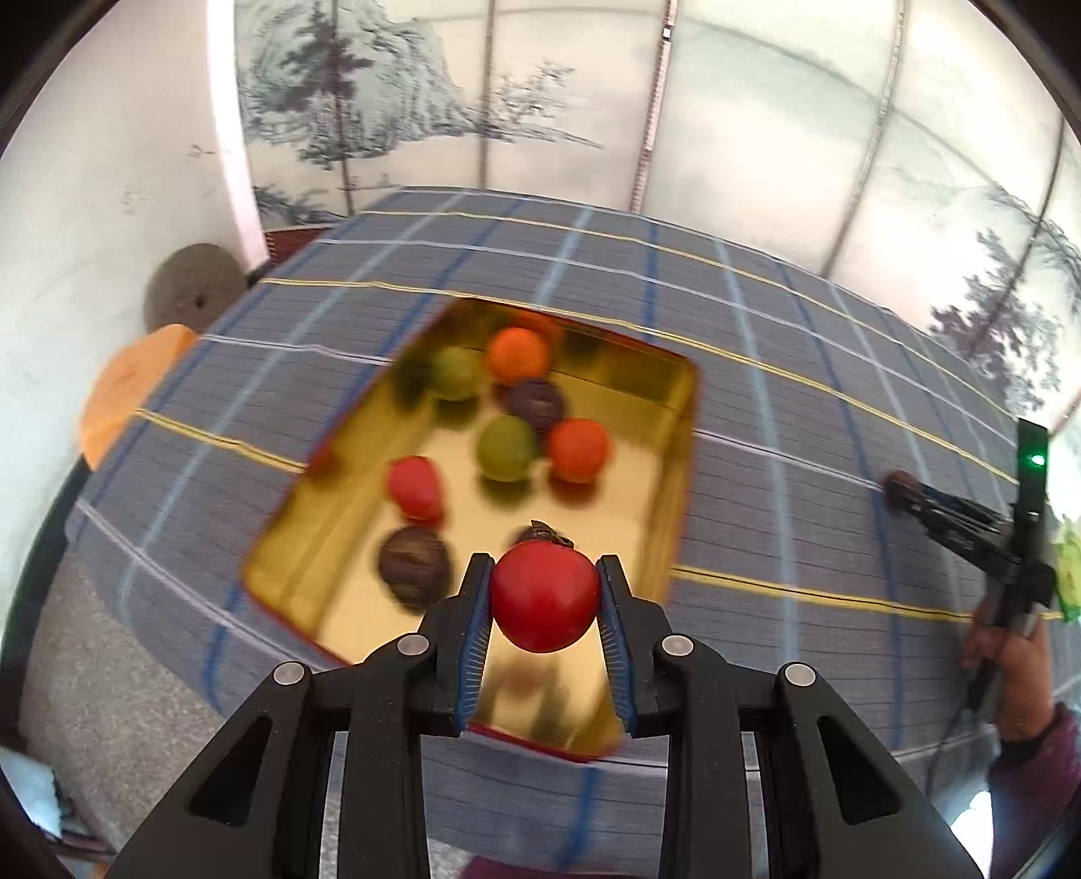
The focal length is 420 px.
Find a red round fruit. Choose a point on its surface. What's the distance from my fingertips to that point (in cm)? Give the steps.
Where the fingertips would meet: at (541, 566), depth ≈ 13.1 cm
Red round fruit: at (544, 596), depth ≈ 9.6 cm
Ahead = object depth − fingertip depth = 9.6 − 13.1 = -3.5 cm
Right of the fingertips ≈ 0.1 cm
Down from the fingertips ≈ -0.2 cm
Total distance = √(ahead² + right² + down²) = √((-3.5)² + 0.1² + (-0.2)²) = 3.5 cm
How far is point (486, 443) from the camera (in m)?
0.22
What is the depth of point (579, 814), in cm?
13.5
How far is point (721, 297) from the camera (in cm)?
41.6
